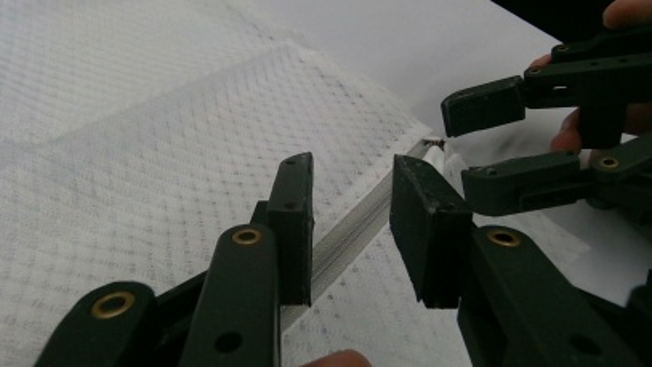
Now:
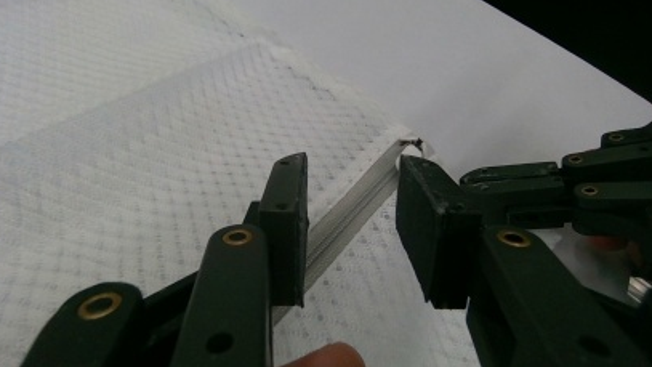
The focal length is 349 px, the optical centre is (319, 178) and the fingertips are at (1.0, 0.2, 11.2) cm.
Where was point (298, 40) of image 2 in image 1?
[324, 41]
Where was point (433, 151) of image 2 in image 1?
[453, 151]
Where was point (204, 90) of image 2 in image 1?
[227, 93]
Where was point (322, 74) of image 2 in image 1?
[348, 73]
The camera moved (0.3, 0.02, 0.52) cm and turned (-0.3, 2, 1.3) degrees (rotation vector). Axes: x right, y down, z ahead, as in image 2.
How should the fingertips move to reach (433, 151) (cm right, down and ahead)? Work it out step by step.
Match in image 1: (453, 151)
Lens distortion: small
With the camera's turn undone = (453, 151) rotated by (0.3, -2, -1.3) degrees = (439, 147)
Shift in x = 439 − 433 = 6 px, too small to triangulate
Estimated depth ≈ 19.4 cm
Right of the camera = (x − centre x) × depth ÷ focal length = (433 − 319) × 19.4 ÷ 349 = 6.3 cm
Down from the camera = (y − centre y) × depth ÷ focal length = (151 − 178) × 19.4 ÷ 349 = -1.5 cm
Offset = (right, down, depth) − fingertips = (6.3, -1.5, 19.4) − (1.0, 0.2, 11.2) = (5.3, -1.7, 8.2) cm
Between the fingers? no
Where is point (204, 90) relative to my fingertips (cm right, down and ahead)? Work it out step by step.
Match in image 1: (227, 93)
Lens distortion: small
With the camera's turn undone = (227, 93) rotated by (0.3, -2, -1.3) degrees = (212, 92)
Shift in x = 212 − 204 = 8 px, too small to triangulate
Estimated depth ≈ 17.8 cm
Right of the camera = (x − centre x) × depth ÷ focal length = (204 − 319) × 17.8 ÷ 349 = -5.9 cm
Down from the camera = (y − centre y) × depth ÷ focal length = (90 − 178) × 17.8 ÷ 349 = -4.5 cm
Offset = (right, down, depth) − fingertips = (-5.9, -4.5, 17.8) − (1.0, 0.2, 11.2) = (-6.9, -4.7, 6.6) cm
Between the fingers? no
